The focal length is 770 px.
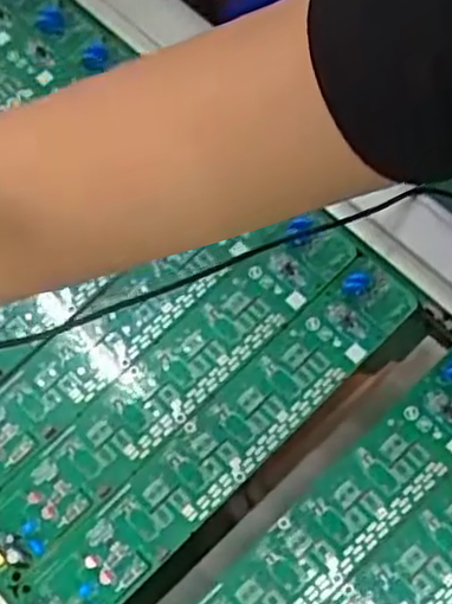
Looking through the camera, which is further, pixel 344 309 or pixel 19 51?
pixel 19 51

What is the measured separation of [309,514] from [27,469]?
0.531ft

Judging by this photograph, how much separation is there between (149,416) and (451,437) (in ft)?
0.560

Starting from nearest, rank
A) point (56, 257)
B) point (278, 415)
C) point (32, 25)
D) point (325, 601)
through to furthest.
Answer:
point (56, 257)
point (325, 601)
point (278, 415)
point (32, 25)

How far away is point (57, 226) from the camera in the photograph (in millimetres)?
264

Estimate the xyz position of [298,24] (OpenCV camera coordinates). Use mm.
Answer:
(23, -88, 252)

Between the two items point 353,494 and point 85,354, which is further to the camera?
point 85,354

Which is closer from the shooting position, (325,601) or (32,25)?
(325,601)

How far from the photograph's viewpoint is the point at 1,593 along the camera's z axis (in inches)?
16.12

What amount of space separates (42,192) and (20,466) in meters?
0.228

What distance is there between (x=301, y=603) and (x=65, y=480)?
14.7cm

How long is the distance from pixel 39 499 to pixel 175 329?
0.124 meters

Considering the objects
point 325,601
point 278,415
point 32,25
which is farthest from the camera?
point 32,25

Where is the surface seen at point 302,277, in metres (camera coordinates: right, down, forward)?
(0.046, -0.014, 0.461)

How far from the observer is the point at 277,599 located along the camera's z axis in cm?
39.3

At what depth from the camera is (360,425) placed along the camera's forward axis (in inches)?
21.33

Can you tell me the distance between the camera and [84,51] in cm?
54.2

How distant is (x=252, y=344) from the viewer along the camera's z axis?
45.1 centimetres

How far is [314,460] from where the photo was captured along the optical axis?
0.536m

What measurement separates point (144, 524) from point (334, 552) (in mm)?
105

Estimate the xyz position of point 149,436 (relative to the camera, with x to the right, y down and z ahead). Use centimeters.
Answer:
(-4.4, 7.7, 43.5)

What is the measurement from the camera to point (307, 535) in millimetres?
404

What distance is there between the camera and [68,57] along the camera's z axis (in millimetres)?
548
